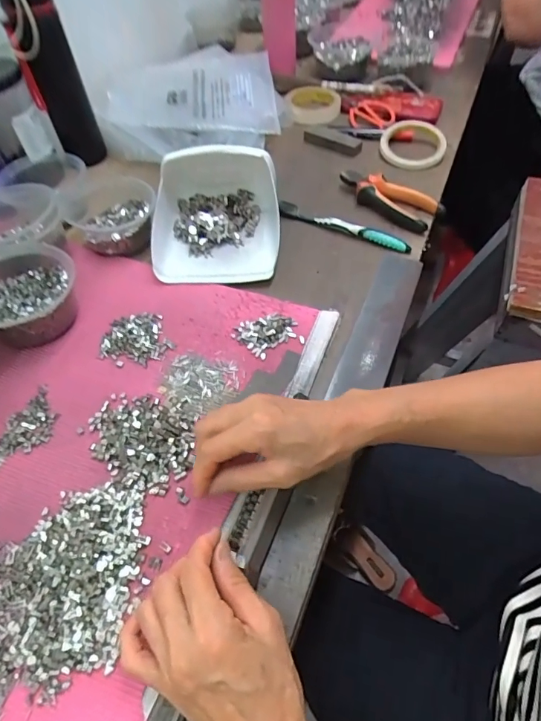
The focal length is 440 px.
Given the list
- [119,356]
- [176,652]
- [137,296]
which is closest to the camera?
[176,652]

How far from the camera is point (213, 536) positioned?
305 mm

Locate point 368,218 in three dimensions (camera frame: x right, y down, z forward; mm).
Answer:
(134, -194, 593)

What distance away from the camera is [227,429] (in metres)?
0.314

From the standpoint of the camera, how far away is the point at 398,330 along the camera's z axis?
46.4 cm

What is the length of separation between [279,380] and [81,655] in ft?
0.860

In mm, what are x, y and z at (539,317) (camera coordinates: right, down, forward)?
(330, -52, 534)

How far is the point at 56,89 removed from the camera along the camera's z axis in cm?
60.8

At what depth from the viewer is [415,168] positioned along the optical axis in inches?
26.10

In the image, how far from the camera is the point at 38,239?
0.504m

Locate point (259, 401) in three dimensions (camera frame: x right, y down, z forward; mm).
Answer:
(-8, 30, 323)

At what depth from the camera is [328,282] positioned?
1.706ft

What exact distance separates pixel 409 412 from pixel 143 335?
27.9 cm

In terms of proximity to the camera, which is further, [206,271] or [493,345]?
[493,345]

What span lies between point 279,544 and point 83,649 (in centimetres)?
15.4

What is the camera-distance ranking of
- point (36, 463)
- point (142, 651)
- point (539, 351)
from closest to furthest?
point (142, 651) < point (36, 463) < point (539, 351)

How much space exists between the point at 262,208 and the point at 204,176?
0.282 feet

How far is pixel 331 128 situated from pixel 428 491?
588 millimetres

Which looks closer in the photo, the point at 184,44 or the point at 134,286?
the point at 134,286

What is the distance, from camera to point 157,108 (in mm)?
709

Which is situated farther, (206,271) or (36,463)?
(206,271)

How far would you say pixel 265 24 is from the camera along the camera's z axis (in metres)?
0.838

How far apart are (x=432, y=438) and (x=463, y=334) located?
718 mm
